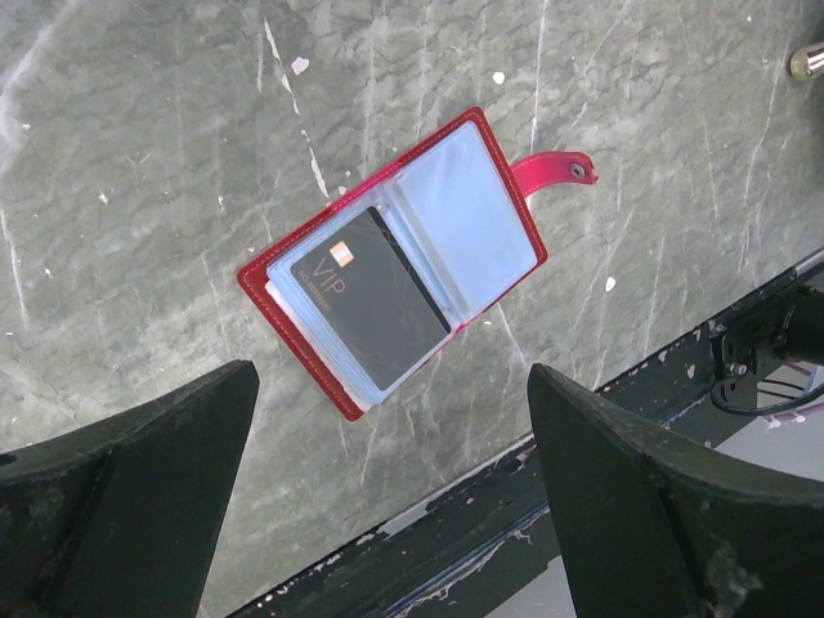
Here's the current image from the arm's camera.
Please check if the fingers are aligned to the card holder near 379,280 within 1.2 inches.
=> No.
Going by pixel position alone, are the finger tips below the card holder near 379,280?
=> Yes.
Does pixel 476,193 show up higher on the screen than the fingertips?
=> Yes.
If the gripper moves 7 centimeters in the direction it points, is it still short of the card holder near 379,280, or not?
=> Yes.
